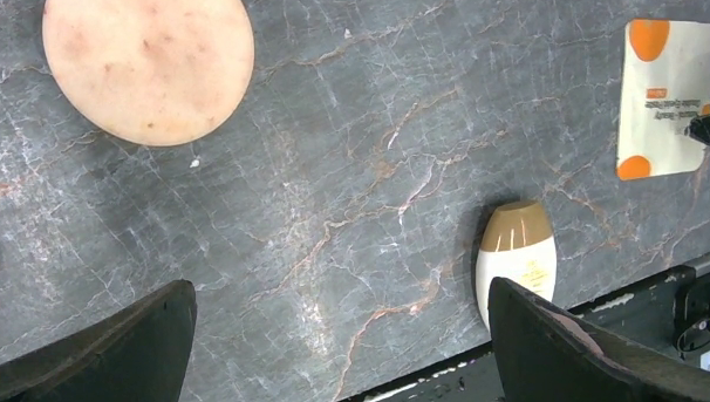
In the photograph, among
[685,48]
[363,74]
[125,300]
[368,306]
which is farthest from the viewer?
[685,48]

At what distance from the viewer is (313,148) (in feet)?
0.91

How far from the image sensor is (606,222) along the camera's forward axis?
1.255 feet

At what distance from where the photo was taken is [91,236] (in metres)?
0.24

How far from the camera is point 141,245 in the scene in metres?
0.25

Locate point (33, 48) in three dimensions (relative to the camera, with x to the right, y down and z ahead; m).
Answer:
(-0.139, -0.066, 0.218)

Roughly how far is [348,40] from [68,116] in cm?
14.4

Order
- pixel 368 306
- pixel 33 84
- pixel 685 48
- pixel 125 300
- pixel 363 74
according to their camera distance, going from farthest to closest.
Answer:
pixel 685 48, pixel 368 306, pixel 363 74, pixel 125 300, pixel 33 84

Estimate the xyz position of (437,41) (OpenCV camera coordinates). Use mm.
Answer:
(48, -93, 301)

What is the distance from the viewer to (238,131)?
0.26 metres

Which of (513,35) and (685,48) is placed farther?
(685,48)

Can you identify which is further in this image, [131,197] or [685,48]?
[685,48]

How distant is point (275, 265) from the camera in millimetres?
278

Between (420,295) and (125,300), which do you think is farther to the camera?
(420,295)

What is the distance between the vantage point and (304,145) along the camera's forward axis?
275mm

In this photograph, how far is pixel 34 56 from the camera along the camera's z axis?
0.22 meters

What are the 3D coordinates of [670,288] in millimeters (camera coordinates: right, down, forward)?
(267, 75, 427)

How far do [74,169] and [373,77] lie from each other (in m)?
0.16

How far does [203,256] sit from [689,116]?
1.240 ft

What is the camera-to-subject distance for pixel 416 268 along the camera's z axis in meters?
0.32

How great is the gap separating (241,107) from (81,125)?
0.07 meters

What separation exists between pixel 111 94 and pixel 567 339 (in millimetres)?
207

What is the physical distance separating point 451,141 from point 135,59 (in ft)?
0.60
